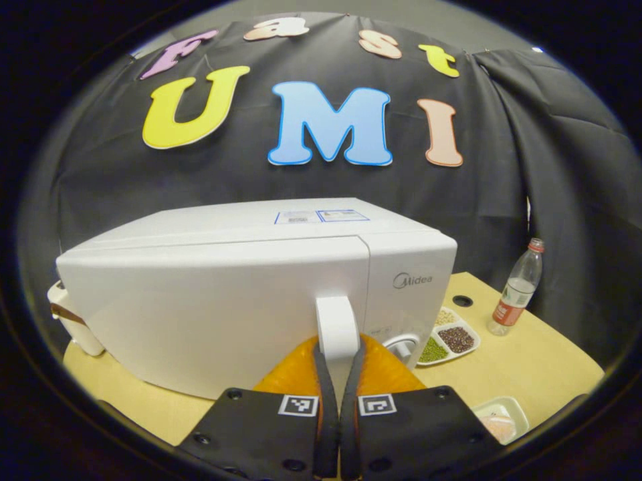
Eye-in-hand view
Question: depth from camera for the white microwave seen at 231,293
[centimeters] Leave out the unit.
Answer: 12.6

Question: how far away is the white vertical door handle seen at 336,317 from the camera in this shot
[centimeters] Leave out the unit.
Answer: 12.1

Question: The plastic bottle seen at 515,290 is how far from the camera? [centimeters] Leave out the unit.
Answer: 25.4

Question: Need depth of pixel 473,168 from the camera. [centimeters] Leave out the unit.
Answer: 56.6

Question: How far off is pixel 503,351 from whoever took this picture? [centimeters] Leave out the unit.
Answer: 23.9

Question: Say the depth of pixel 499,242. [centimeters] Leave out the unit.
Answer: 61.0

